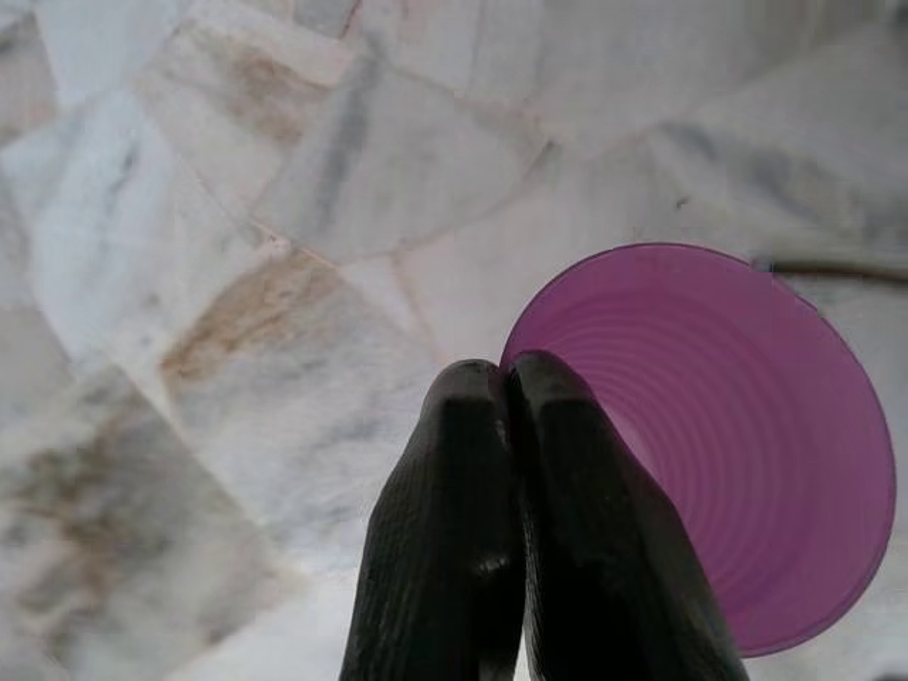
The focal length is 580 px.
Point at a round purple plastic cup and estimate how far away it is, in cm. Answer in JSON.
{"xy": [725, 424], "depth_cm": 13.5}
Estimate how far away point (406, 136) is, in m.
0.827
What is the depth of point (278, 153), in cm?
85.0
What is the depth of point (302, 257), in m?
0.812
